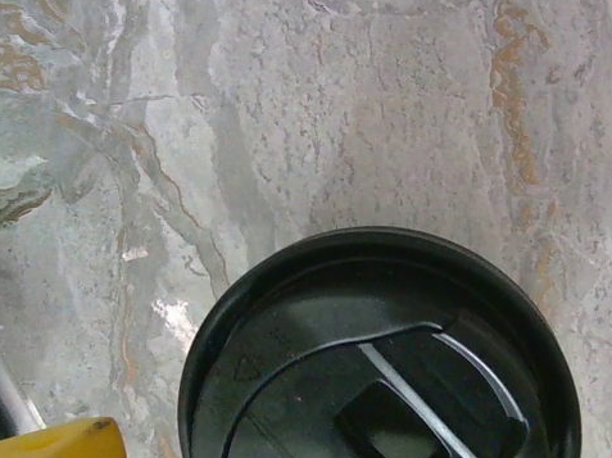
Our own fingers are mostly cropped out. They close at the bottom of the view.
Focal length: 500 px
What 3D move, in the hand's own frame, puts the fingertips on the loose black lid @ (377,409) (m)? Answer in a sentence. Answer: It needs 0.001 metres to the right, 0.003 metres up and 0.005 metres forward.
